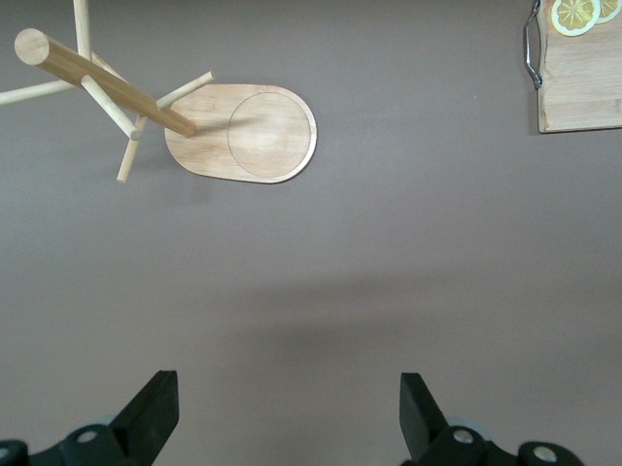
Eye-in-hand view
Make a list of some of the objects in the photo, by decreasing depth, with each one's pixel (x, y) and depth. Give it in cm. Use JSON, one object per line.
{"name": "wooden tray", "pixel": [253, 133], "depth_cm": 53.4}
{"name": "wooden mug tree", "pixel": [264, 134], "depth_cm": 53.3}
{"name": "wooden tray", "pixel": [581, 87], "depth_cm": 50.0}

